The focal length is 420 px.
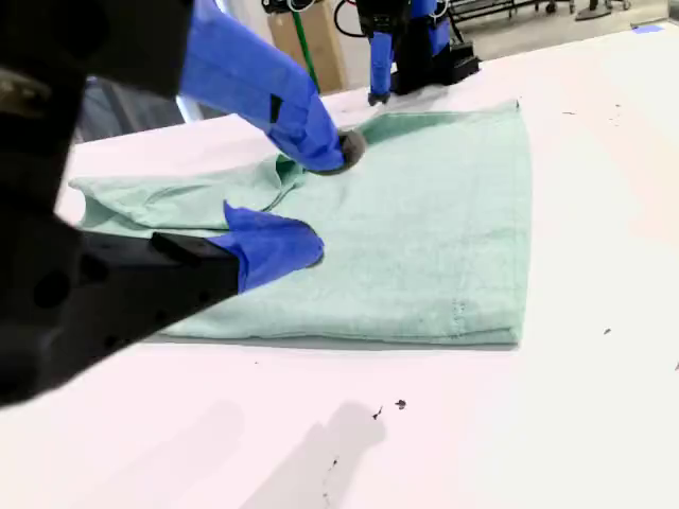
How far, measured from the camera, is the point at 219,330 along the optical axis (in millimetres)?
253
